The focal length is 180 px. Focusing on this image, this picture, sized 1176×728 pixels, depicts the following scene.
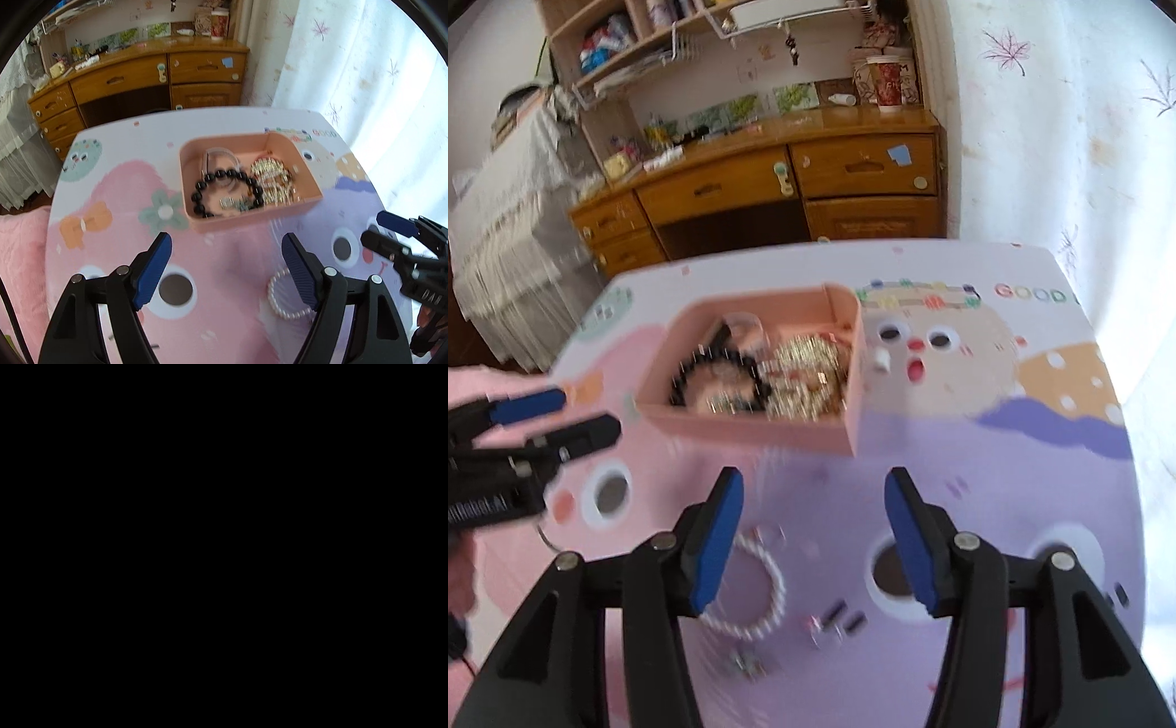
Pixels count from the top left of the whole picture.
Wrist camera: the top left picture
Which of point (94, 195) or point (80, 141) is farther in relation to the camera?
point (80, 141)

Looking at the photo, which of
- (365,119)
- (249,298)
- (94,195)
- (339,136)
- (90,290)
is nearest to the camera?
(90,290)

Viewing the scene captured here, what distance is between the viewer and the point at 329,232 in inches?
9.06

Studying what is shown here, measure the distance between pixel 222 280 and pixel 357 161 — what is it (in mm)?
399

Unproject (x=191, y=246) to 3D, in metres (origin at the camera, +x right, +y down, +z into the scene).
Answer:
(-0.041, 0.080, 0.206)

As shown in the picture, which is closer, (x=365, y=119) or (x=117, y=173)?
(x=117, y=173)

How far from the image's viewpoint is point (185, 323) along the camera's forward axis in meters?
0.149

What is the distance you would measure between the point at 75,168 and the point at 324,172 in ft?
1.604

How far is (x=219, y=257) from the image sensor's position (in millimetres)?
201

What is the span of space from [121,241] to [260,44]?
0.764m

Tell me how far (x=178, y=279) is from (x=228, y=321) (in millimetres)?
78

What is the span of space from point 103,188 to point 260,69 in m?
0.654

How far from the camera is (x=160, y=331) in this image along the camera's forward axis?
0.453 ft

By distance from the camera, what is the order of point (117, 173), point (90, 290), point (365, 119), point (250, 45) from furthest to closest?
point (250, 45) → point (365, 119) → point (117, 173) → point (90, 290)

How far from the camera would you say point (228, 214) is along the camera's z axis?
0.768 ft

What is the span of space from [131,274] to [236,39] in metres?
1.068

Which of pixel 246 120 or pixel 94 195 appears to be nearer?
pixel 94 195

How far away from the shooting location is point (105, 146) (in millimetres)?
291

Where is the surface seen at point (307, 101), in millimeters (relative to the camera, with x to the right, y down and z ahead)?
(262, -256, 466)

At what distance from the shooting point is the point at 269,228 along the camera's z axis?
22.8 cm

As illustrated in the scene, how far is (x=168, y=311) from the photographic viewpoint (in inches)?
6.10

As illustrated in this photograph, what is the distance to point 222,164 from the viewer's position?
282 mm

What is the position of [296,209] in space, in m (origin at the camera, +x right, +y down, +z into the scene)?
(0.095, 0.035, 0.215)
